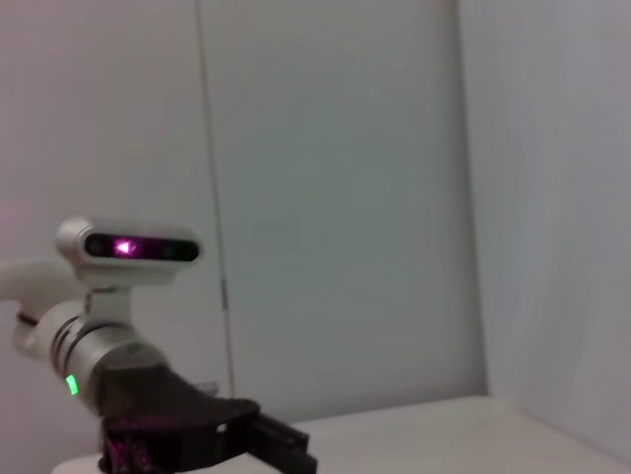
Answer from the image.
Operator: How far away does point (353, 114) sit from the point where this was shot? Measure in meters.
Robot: 0.803 m.
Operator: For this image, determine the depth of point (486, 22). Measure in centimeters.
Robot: Somewhere near 80.8 cm.
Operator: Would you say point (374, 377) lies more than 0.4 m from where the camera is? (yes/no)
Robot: yes
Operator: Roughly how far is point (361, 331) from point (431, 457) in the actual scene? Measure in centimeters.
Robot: Straight line: 21.0 cm.
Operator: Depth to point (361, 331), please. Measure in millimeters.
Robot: Somewhere near 853 mm.
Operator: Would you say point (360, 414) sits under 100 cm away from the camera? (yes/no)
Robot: yes
